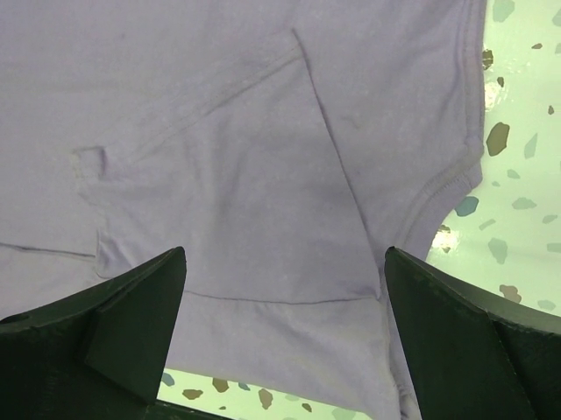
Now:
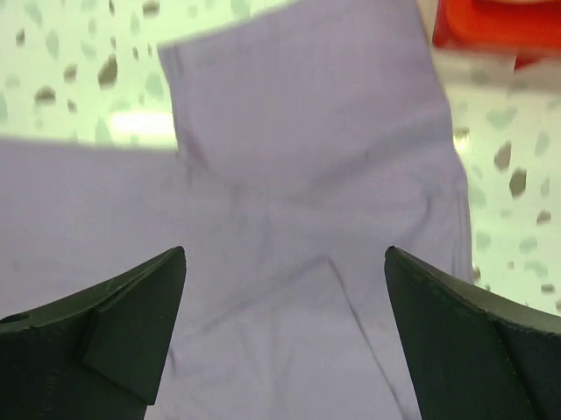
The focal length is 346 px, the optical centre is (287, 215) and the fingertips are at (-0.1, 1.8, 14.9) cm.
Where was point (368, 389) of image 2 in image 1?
[332, 211]
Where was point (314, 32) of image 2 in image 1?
out of view
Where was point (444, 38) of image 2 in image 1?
out of view
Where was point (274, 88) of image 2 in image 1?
out of view
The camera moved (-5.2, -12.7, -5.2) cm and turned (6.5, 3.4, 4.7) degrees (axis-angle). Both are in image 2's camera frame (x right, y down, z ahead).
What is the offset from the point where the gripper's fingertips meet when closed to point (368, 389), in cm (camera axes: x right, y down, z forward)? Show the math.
Match in image 1: (332, 211)
Lens distortion: small
With the camera's turn undone = (332, 211) rotated by (-6.5, -3.4, -4.7) degrees = (313, 247)
Shift in y = 247 - 389 = -142 px
Pixels from centre = 247 - 215 = 32 px
Depth = (focal length · move down - pixels from centre · move ahead) / shift = (346 · (-12.7) - 32 · (-5.2)) / (-142) = (-4394.2 - (-166.4)) / (-142) = -4227.8 / (-142) = 29.8 cm
Right of the camera ≈ 7.0 cm
Down from the camera ≈ 15.3 cm
From the fingertips = (right, down, depth) - fingertips = (7.0, 15.3, 29.8) - (-0.1, 1.8, 14.9) = (7.1, 13.5, 14.9) cm
Between the fingers? no
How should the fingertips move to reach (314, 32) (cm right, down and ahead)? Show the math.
Match in image 1: out of view, so can't triangulate
Depth ≈ 25.4 cm
Right of the camera ≈ 2.0 cm
Down from the camera ≈ -13.6 cm
From the fingertips = (right, down, depth) - fingertips = (2.0, -13.6, 25.4) - (-0.1, 1.8, 14.9) = (2.1, -15.4, 10.5) cm
Between the fingers? no
